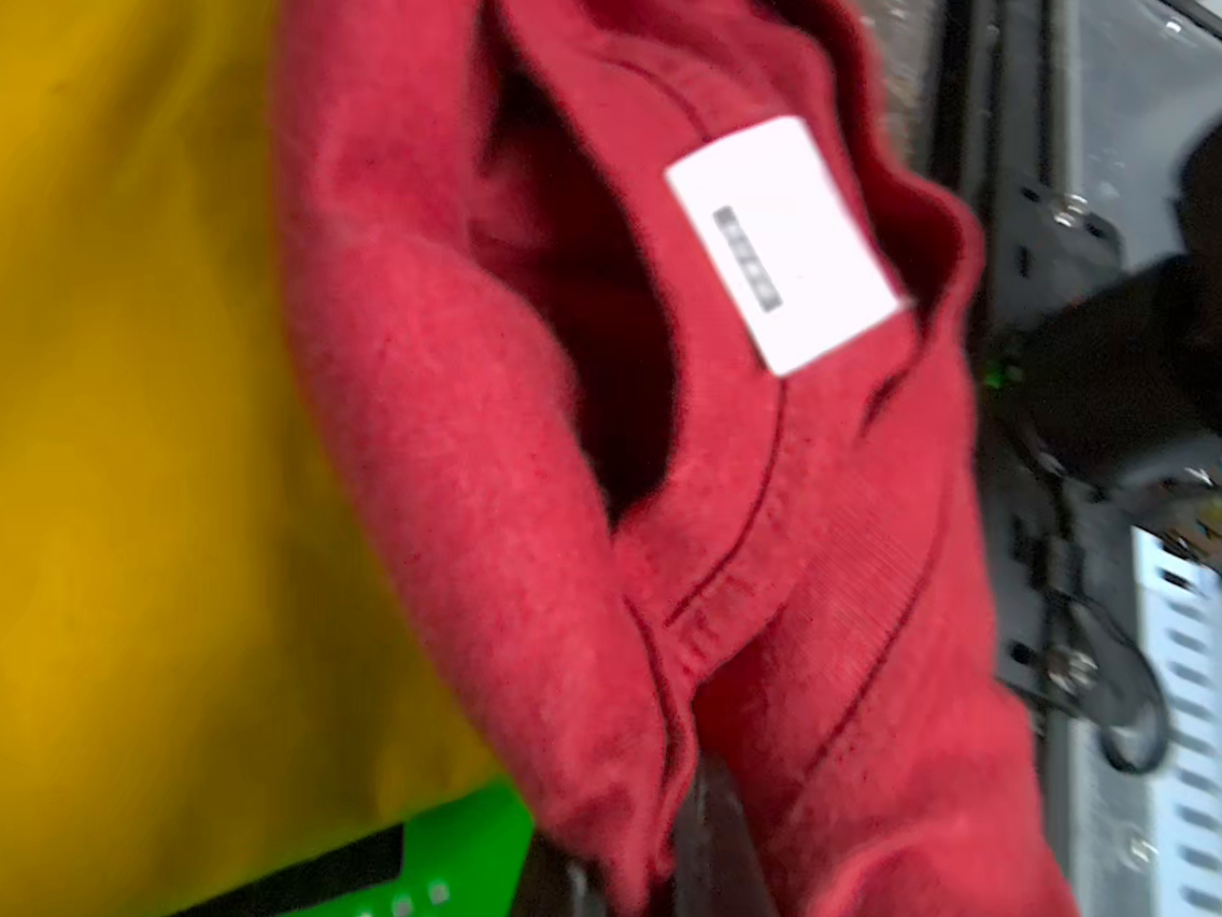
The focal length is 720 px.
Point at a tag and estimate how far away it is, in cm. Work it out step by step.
Pixel: (756, 191)
Edge pixels: (726, 136), (840, 345)
Size in the image = √((840 − 726)² + (345 − 136)²) = 238 px
Actual size ≈ 3.8 cm
Depth = focal length × actual size / size in the image = 720 × 3.8 / 238 = 11.5 cm
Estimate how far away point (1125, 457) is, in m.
0.233
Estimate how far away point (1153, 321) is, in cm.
21.1
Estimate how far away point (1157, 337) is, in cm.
20.9
